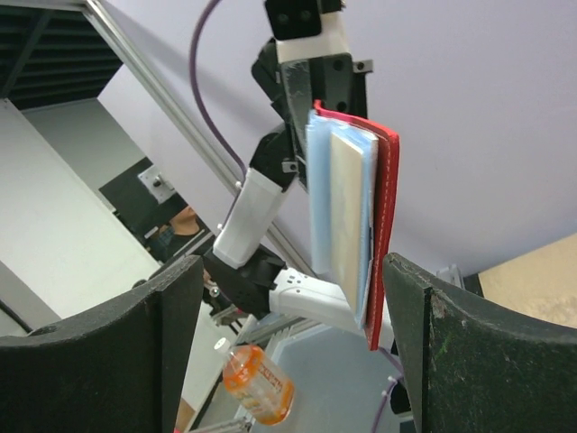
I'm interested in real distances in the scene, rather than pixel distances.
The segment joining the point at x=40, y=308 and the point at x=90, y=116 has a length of 1917 millimetres.
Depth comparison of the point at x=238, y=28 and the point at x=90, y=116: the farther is the point at x=90, y=116.
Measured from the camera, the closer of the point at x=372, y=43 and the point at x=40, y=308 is the point at x=372, y=43.
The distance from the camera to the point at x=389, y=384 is 617 millimetres.
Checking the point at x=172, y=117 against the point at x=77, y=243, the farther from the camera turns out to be the point at x=77, y=243.
